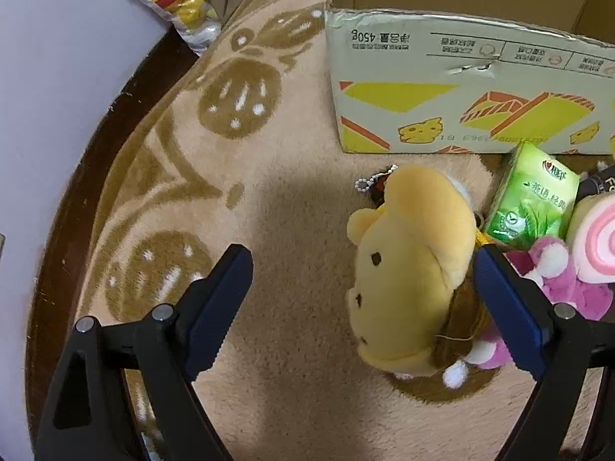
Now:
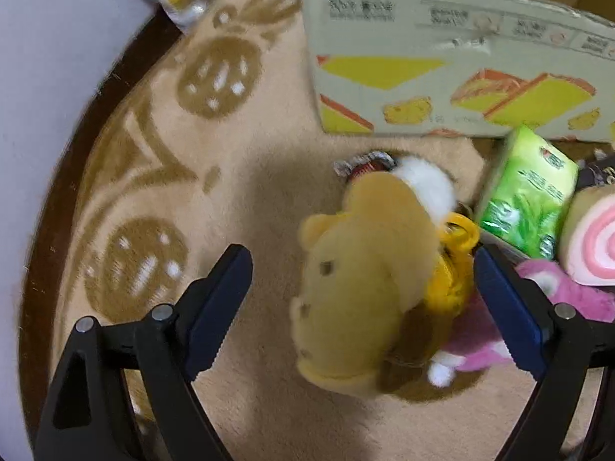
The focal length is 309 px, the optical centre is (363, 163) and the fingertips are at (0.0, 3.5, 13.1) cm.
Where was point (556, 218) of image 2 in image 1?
[560, 224]
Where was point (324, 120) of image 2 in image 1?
[344, 140]
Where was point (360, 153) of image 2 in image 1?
[378, 171]
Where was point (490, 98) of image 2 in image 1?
[496, 117]
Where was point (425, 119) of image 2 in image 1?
[438, 138]
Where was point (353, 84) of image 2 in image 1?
[372, 107]
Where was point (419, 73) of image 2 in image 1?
[431, 96]
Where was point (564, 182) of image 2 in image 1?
[566, 191]
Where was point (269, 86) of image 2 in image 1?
[288, 107]
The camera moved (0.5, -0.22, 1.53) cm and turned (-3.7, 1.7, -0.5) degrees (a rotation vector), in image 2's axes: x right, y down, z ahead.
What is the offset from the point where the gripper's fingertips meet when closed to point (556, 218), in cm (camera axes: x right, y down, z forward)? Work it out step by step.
In image 1: (560, 224)
Lens distortion: too large to triangulate
Estimated depth ≈ 15.1 cm
Right of the camera ≈ 11.2 cm
Down from the camera ≈ 3.1 cm
Offset = (right, down, depth) - fingertips = (11.2, 3.1, 15.1) - (0.0, 3.5, 13.1) = (11.2, -0.4, 2.0) cm
Between the fingers? no
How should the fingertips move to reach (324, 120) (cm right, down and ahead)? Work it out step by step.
In image 1: (344, 140)
Lens distortion: small
Without the rotation = (344, 140) rotated by (3.7, -1.7, 0.5) degrees = (335, 120)
Shift in x = 335 - 324 = 11 px
Pixels from centre = 335 - 363 = -28 px
Depth = (focal length * move right - pixels from centre * move ahead) / shift = (309 * 0.5 - (-28) * 1.53) / 11 = (154.5 - (-42.84)) / 11 = 197.34 / 11 = 17.9 cm
Right of the camera = (x - centre x) * depth / focal length = (324 - 363) * 17.9 / 309 = -2.3 cm
Down from the camera = (y - centre y) * depth / focal length = (120 - 163) * 17.9 / 309 = -2.5 cm
Offset = (right, down, depth) - fingertips = (-2.3, -2.5, 17.9) - (0.0, 3.5, 13.1) = (-2.3, -6.0, 4.8) cm
Between the fingers? no
